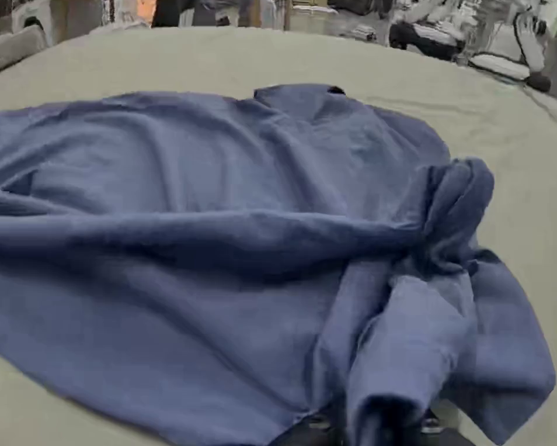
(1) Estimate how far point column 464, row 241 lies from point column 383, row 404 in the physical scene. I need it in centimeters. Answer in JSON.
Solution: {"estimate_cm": 9.2}
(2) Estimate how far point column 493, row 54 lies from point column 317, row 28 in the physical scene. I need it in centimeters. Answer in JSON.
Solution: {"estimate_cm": 147.0}
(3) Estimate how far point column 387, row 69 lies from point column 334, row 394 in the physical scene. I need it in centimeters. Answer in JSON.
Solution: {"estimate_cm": 59.8}
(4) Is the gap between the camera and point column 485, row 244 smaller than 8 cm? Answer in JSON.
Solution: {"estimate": false}
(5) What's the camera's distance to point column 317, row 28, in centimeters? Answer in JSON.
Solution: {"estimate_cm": 207.0}
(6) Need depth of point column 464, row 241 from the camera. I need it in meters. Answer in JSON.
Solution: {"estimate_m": 0.138}
